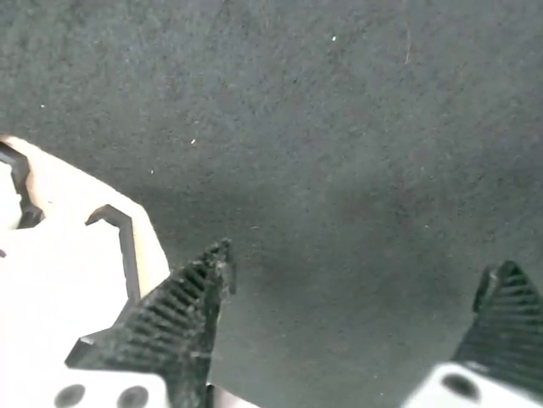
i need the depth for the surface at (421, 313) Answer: 19.8 cm
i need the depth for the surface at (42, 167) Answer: 18.4 cm
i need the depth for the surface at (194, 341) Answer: 9.0 cm
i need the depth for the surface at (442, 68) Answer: 14.2 cm
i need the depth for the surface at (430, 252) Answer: 18.0 cm
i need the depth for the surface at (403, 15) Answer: 13.5 cm
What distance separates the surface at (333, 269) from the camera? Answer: 19.1 cm
